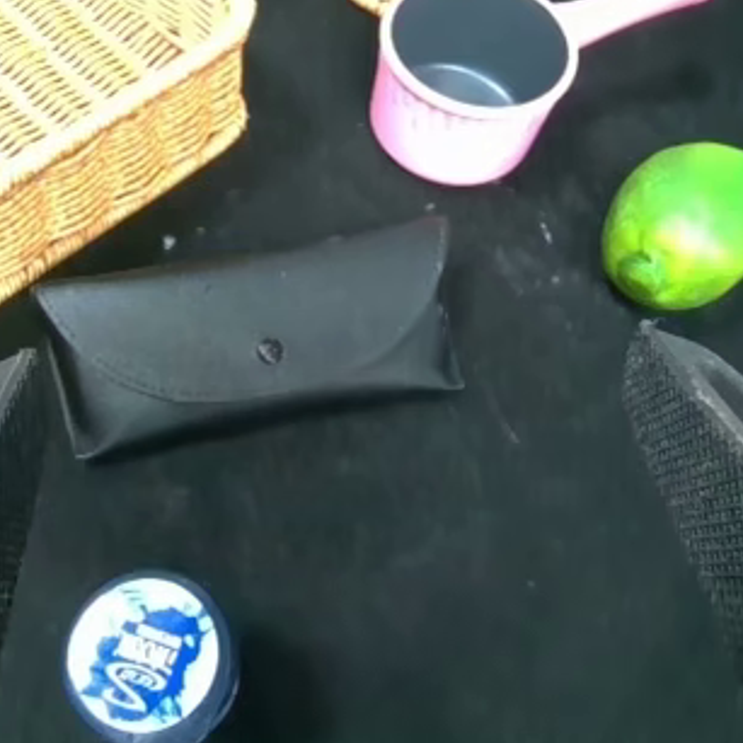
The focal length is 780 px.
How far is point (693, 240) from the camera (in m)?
0.312
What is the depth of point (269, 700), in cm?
28.2
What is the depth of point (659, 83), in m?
0.416
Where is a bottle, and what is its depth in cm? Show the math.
Location: (148, 664)
Opposite edges: (101, 589), (202, 740)
Apparent size = sqrt((202 - 101)^2 + (740 - 589)^2) = 182 px
True size ≈ 4.9 cm
Distance from the camera = focal length * true size / apparent size = 780 * 4.9 / 182 = 21.0 cm
